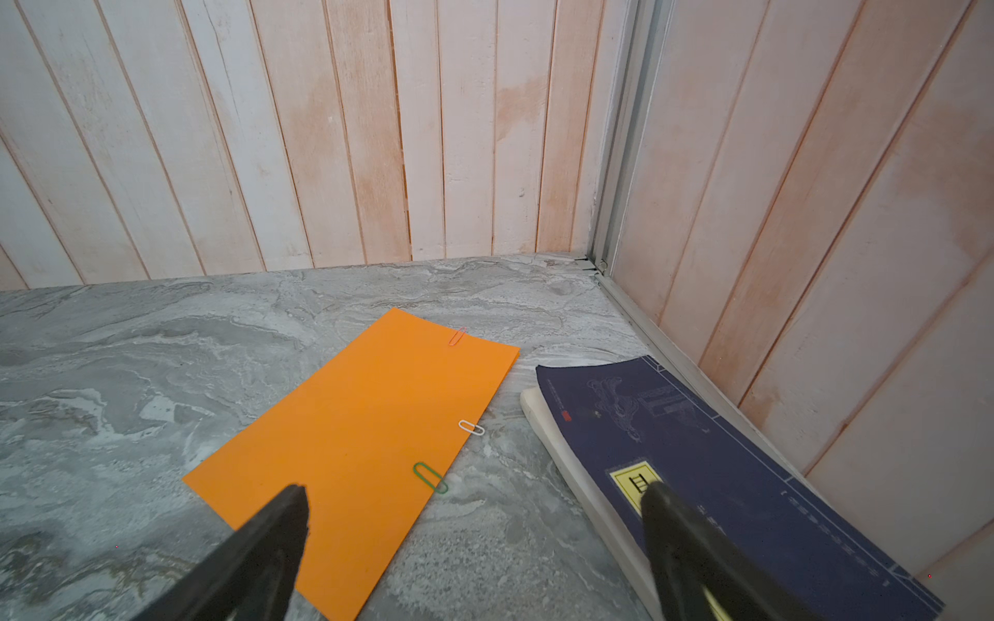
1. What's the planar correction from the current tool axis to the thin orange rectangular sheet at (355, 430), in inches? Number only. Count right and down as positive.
(-3.6, 4.1)
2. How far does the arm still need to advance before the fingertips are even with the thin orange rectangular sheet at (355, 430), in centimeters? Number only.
12.9
